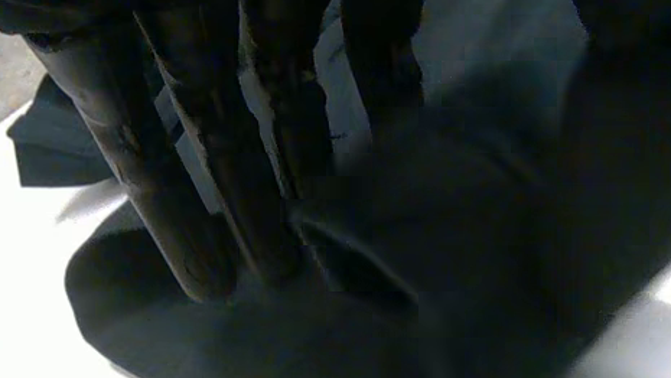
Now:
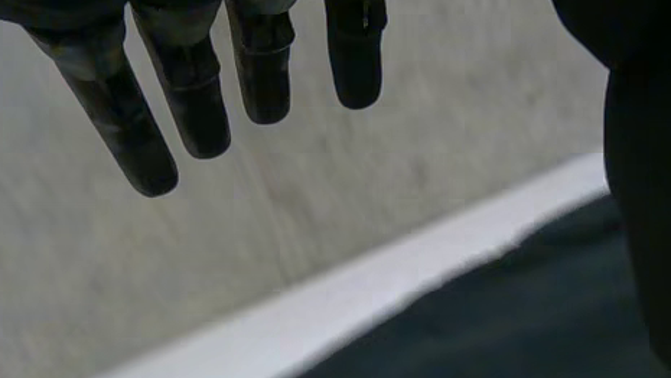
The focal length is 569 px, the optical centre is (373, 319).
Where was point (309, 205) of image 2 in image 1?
out of view
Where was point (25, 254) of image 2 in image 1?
out of view
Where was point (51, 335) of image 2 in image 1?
out of view
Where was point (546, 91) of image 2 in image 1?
out of view
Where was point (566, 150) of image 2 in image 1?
out of view
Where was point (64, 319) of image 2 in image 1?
out of view
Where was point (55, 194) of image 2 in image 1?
out of view
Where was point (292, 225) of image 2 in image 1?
out of view
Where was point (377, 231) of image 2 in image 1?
out of view
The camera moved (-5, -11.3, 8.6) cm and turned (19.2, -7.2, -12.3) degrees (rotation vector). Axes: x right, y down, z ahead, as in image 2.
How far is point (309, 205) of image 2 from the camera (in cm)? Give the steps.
Match in image 1: out of view, so can't triangulate
Estimated depth ≈ 70.6 cm
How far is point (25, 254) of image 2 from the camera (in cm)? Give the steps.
Match in image 1: out of view, so can't triangulate
Estimated depth ≈ 59.4 cm
